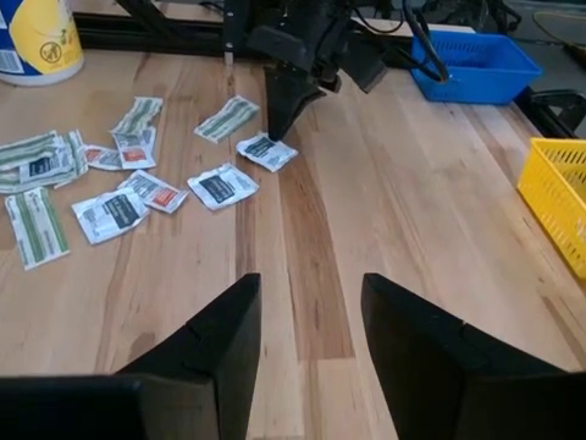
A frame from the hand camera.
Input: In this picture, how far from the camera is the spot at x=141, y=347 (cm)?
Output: The spot at x=141, y=347 sits about 27.4 centimeters away.
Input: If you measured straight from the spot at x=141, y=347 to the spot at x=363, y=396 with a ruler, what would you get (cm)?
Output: Just about 15.9 centimeters.
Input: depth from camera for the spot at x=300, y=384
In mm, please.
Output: About 273 millimeters.
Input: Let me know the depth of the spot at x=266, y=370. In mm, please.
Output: Depth: 276 millimeters.
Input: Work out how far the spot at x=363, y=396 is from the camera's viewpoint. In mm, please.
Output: About 273 millimeters from the camera.
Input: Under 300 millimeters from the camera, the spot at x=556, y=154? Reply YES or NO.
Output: NO
